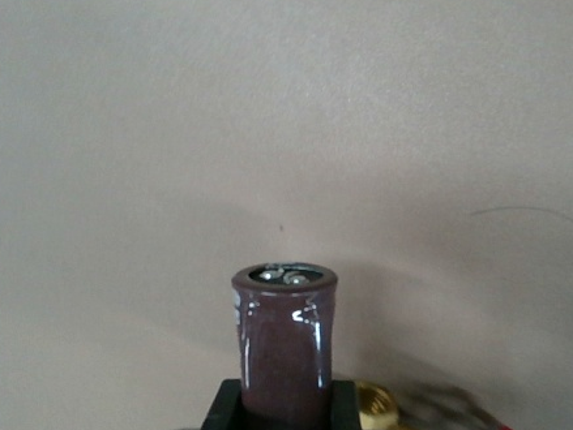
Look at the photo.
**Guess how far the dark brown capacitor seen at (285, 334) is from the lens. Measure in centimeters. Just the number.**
13.3

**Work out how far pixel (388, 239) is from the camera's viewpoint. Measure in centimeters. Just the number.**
19.4

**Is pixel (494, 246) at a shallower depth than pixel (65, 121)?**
yep

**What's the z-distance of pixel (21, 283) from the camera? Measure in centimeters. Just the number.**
24.7

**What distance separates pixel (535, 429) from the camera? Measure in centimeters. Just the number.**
18.7

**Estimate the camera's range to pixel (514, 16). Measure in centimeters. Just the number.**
17.2

